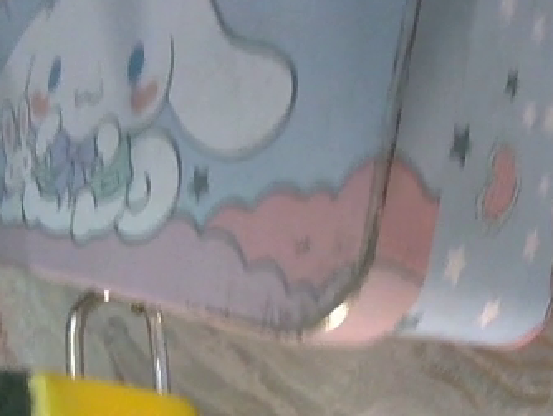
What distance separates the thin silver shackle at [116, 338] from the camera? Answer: Approximately 253 mm.
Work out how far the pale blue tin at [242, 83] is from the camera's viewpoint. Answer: Approximately 110 mm.
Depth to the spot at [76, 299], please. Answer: Approximately 279 mm.
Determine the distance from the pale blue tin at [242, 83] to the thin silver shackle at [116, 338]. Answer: Approximately 169 mm.
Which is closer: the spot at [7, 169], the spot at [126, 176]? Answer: The spot at [126, 176].
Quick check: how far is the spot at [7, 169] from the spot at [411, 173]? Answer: Approximately 115 mm.
